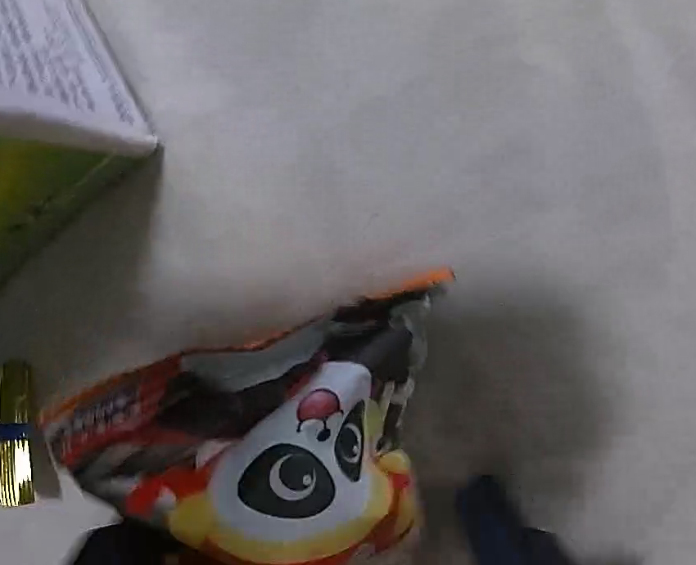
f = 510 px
* **the surface at 610,537 ↔ the surface at 212,239 distance:** 0.10 m.
* **the surface at 475,200–the surface at 613,321 distance:** 0.03 m.
* **the surface at 535,105 depth:** 0.08 m.
